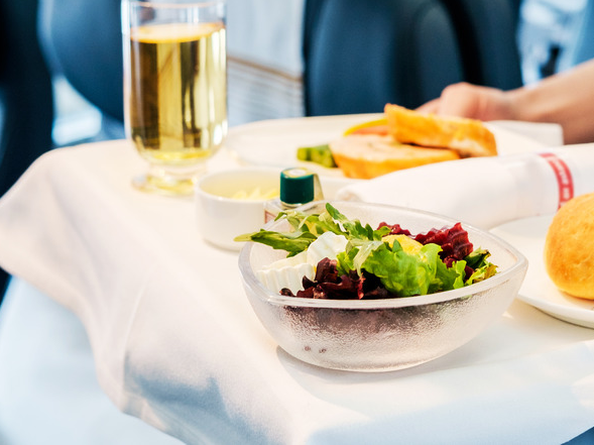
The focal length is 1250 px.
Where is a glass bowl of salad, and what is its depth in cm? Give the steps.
Position in the image: (376, 284)
Opposite edges: (243, 282), (517, 286)
Size in pixels = √((517 − 243)² + (286 − 282)²) = 274 px
Real size ≈ 12.0 cm
Depth = focal length × real size ÷ size in pixels = 1250 × 12.0 ÷ 274 = 54.7 cm
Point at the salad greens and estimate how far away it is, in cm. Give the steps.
Position in the image: (380, 256)
Opposite edges: (235, 238), (495, 270)
Size in pixels = √((495 − 235)² + (270 − 238)²) = 262 px
Real size ≈ 11.6 cm
Depth = focal length × real size ÷ size in pixels = 1250 × 11.6 ÷ 262 = 55.3 cm
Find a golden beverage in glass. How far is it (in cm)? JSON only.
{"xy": [173, 85], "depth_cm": 76.5}
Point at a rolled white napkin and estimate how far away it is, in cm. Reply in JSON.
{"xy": [542, 180], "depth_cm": 70.1}
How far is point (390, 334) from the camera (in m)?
0.533
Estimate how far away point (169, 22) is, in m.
0.775
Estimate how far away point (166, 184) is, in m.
0.787
